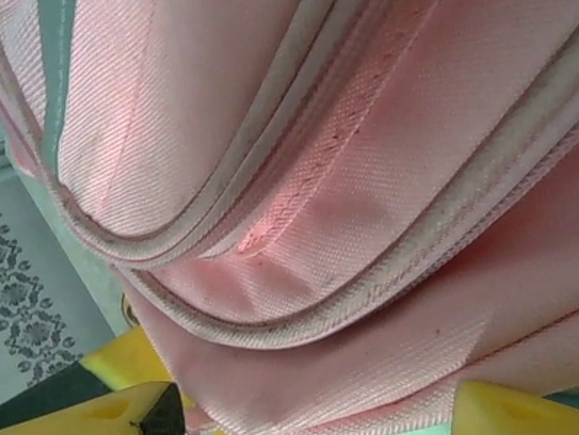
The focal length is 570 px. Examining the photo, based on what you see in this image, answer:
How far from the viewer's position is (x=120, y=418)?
0.260 ft

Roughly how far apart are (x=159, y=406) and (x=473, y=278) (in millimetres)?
50

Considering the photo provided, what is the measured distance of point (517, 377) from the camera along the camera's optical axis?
0.09 metres

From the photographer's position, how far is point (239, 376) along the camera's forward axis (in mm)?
114

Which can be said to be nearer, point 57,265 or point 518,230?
point 518,230

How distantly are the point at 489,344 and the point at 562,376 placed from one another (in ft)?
0.04

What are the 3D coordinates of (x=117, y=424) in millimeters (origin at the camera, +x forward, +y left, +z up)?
(78, 23, -27)

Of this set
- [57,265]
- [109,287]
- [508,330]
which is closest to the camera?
[508,330]

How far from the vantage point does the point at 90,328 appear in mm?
759

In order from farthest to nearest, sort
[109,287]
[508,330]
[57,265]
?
[57,265]
[109,287]
[508,330]

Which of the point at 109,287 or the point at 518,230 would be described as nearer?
the point at 518,230

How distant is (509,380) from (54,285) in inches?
30.18

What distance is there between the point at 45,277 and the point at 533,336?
77.7cm

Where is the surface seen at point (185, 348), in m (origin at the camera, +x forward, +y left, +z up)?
(0.123, 0.022, -0.027)

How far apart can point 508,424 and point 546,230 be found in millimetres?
28

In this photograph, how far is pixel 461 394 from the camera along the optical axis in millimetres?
87

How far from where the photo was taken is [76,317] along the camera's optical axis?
2.489ft

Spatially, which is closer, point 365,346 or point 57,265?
point 365,346

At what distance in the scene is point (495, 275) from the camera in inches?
3.36

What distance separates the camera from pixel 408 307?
93mm

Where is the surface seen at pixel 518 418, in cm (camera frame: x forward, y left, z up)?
(7.6, -3.1, -2.7)

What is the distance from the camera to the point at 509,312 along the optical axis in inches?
3.30

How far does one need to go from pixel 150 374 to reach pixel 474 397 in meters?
0.11
